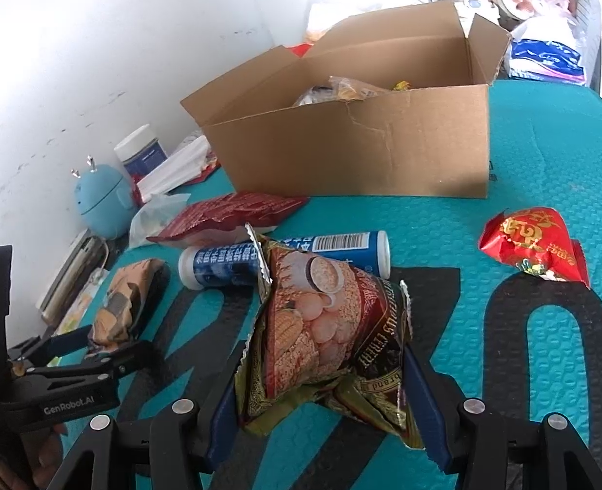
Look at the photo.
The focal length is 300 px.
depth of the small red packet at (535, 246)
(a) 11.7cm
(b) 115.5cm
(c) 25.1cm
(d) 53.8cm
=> a
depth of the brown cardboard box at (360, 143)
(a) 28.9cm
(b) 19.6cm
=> b
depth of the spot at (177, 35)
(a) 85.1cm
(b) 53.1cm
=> b
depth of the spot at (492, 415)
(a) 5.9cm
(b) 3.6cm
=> a
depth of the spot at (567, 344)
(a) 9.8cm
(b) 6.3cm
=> a
